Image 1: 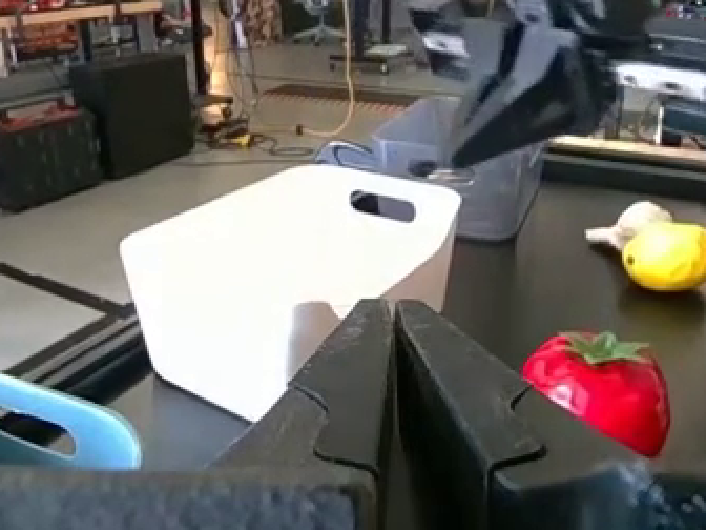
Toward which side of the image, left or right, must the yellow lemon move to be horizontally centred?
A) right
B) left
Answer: B)
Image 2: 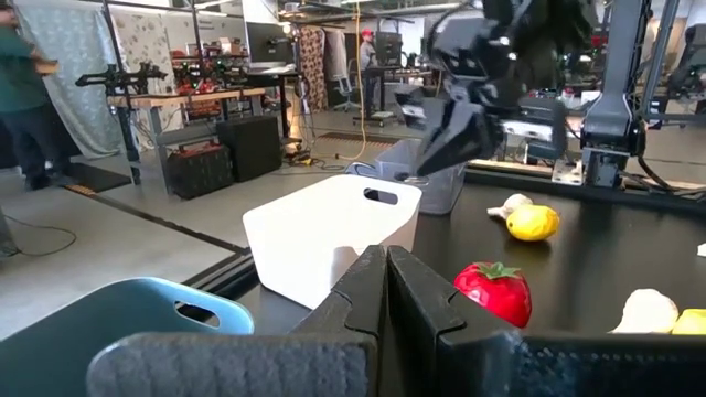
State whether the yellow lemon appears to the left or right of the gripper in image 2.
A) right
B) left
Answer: A)
